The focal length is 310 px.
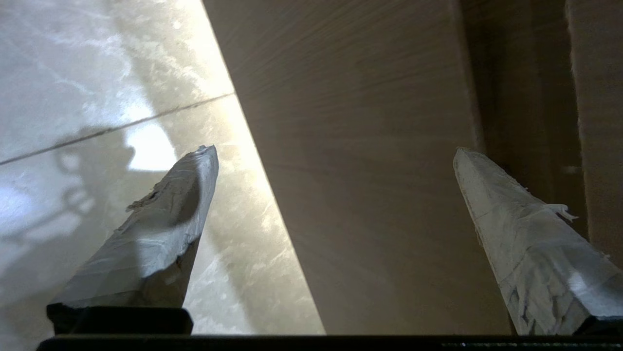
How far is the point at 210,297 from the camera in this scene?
55.5cm

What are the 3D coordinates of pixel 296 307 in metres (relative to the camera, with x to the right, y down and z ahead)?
(-0.032, 0.264, 0.638)

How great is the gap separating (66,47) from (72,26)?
32 mm

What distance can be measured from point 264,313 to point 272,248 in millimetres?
125

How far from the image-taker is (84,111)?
0.458 m

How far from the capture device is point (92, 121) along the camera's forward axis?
1.519ft

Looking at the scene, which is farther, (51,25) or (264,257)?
(264,257)

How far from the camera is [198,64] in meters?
0.528

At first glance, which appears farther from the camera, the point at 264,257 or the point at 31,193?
the point at 264,257

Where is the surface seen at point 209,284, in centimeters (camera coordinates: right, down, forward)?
(-18.2, 19.0, 55.3)

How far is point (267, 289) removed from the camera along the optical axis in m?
0.607

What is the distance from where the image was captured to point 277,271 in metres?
0.615

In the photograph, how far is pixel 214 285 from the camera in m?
0.557

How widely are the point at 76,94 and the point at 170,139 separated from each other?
5.50 inches

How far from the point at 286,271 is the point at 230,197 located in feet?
0.617

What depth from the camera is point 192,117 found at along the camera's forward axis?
0.529m

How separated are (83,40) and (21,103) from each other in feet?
0.395

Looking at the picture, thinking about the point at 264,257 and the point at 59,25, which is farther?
the point at 264,257

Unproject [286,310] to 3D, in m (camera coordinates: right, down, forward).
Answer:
(-0.051, 0.267, 0.628)

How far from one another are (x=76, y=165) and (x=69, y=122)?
0.064 metres

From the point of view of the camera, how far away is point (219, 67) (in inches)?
21.45
